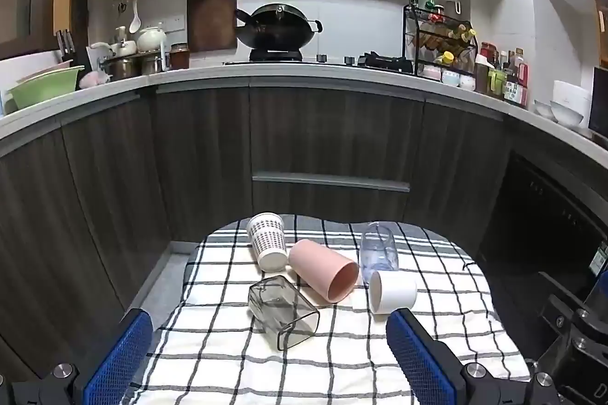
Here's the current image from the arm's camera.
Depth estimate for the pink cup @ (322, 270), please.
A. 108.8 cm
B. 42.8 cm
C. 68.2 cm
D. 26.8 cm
B
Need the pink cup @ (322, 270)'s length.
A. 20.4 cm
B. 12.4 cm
B
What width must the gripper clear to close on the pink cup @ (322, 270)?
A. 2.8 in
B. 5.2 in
A
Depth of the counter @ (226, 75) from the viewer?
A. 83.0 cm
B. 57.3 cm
A
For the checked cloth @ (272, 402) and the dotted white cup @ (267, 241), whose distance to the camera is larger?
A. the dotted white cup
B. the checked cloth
A
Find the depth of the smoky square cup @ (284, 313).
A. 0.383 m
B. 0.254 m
A
